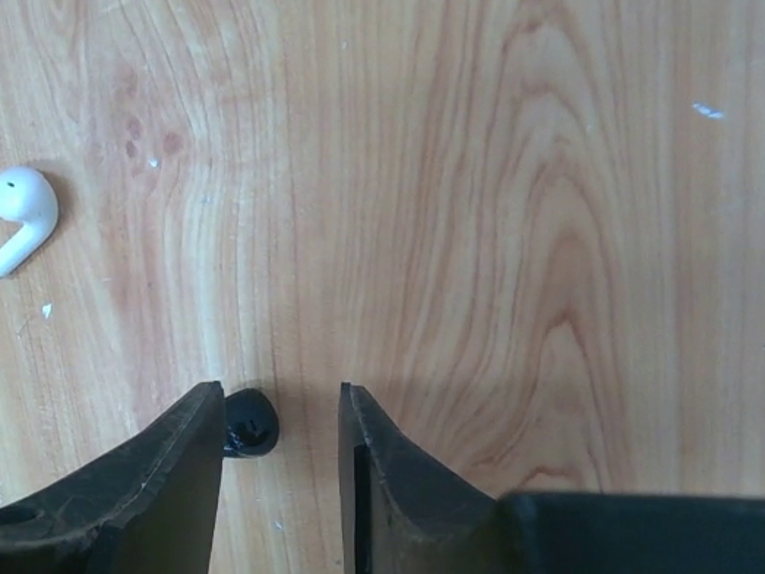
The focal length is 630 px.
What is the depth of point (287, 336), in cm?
16.8
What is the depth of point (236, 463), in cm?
17.6
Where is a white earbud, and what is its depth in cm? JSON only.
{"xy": [22, 199], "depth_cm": 15.9}
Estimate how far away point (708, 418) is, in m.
0.156
